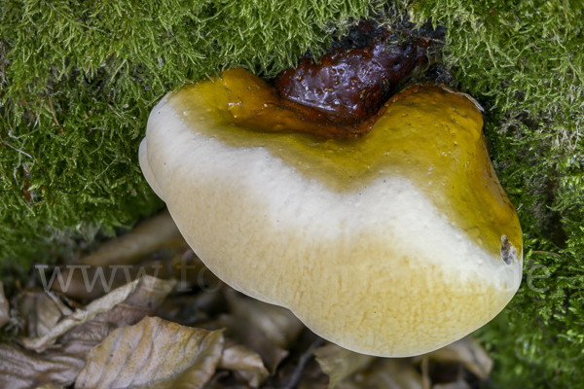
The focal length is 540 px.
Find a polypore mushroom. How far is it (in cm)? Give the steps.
Pixel: (342, 211)
Edges: (146, 138), (520, 275)
Size in pixels = sqrt((520 - 146)^2 + (275 - 138)^2) = 398 px
Physical size: about 13.0 cm
Distance from the camera = focal length * physical size / size in pixels = 540 * 13.0 / 398 = 17.6 cm
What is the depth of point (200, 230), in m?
0.184
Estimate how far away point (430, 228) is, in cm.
16.7
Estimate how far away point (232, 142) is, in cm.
18.6
